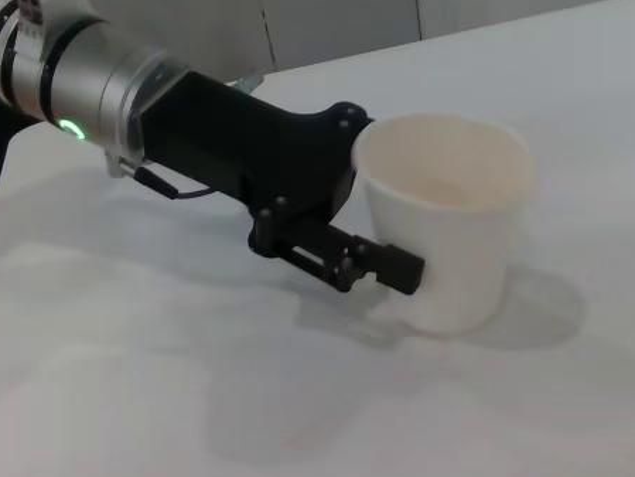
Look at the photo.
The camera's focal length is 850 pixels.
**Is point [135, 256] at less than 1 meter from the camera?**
Yes.

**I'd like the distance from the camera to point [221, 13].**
Its depth is about 2.065 meters.

